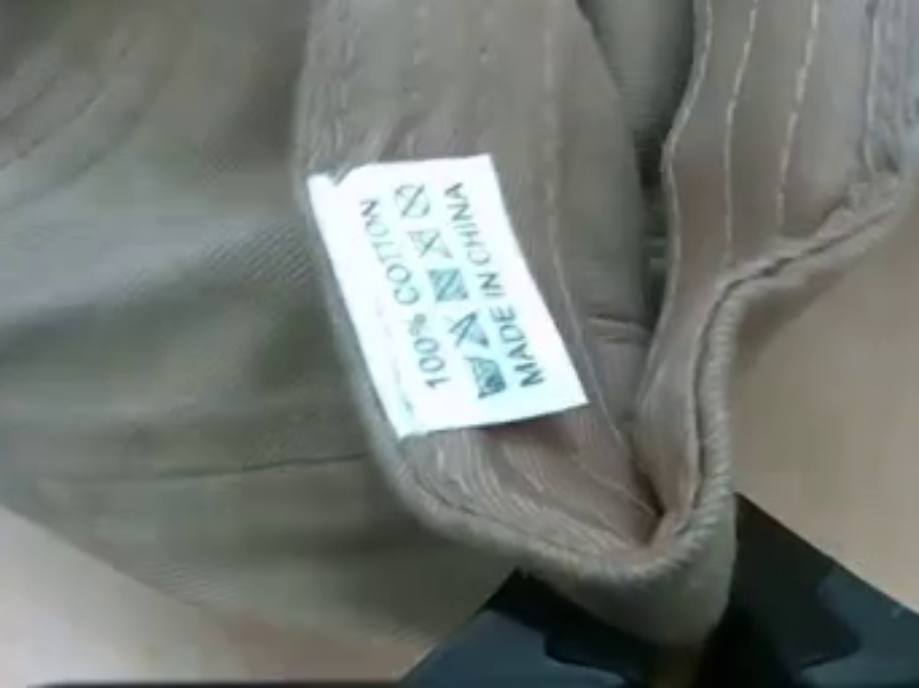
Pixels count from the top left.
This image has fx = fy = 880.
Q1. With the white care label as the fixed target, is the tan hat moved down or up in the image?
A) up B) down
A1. B

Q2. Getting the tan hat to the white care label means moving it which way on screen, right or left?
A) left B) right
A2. B

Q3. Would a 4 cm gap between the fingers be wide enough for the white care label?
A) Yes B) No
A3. A

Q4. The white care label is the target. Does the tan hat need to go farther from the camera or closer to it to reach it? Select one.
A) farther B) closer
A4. B

